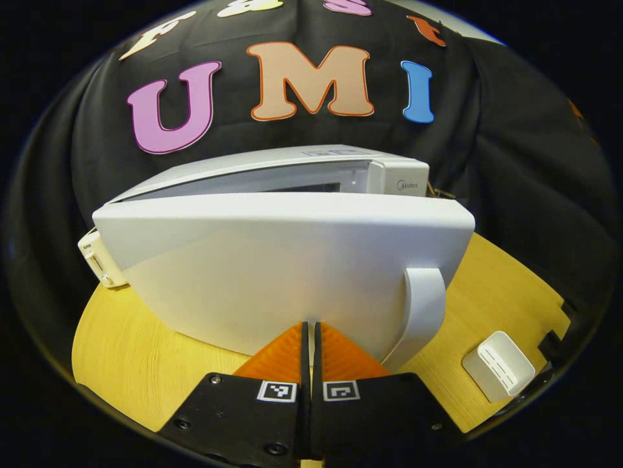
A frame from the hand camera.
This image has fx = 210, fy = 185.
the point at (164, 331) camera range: 25.1 centimetres
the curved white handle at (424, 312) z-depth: 9.7 centimetres
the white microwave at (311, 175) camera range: 21.6 centimetres
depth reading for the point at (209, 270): 12.7 centimetres
